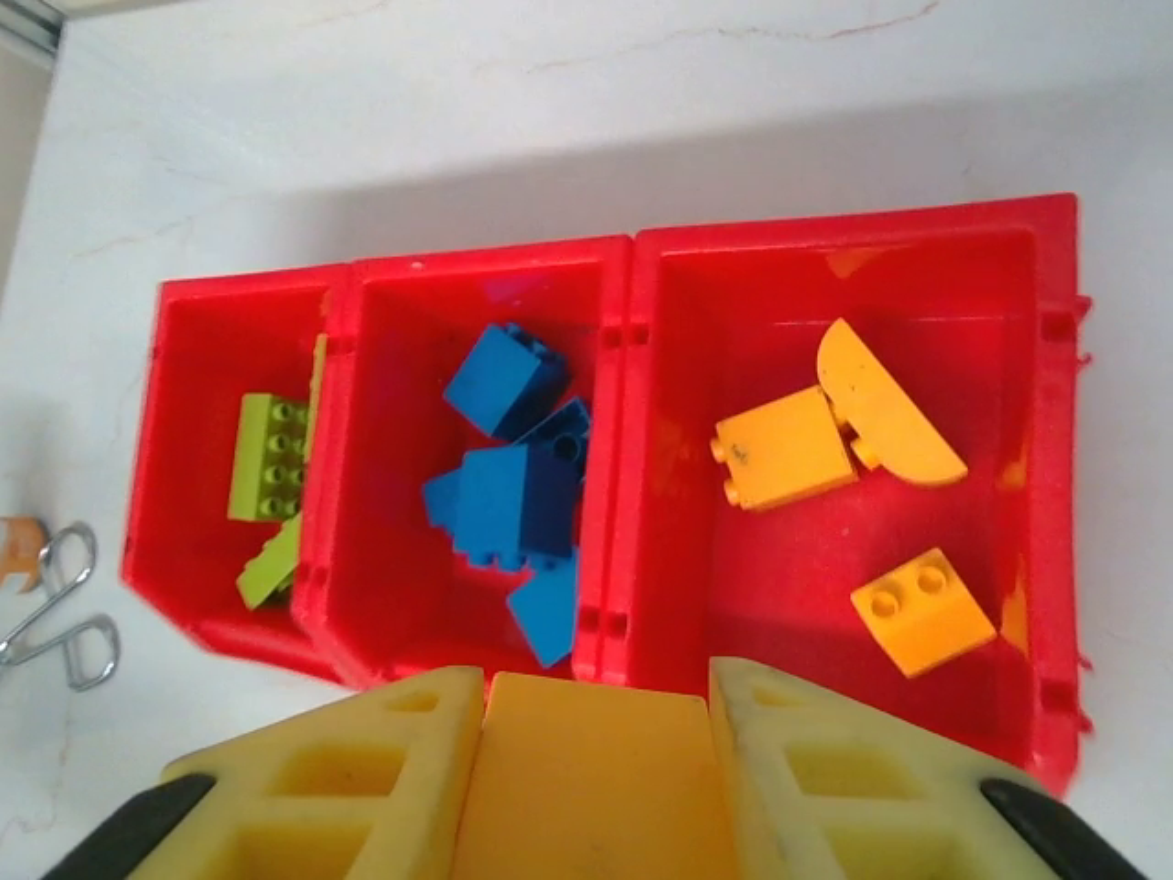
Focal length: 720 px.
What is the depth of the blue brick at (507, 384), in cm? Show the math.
Physical span ~ 4.3 cm
Edge pixels: (479, 427), (537, 341)
Span in pixels = sqrt((537 - 479)**2 + (427 - 341)**2) = 104 px
Depth = focal length * physical span / span in pixels = 720 * 4.3 / 104 = 29.8 cm
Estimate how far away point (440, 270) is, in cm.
26.2
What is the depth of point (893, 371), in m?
0.259
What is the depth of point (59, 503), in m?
0.487
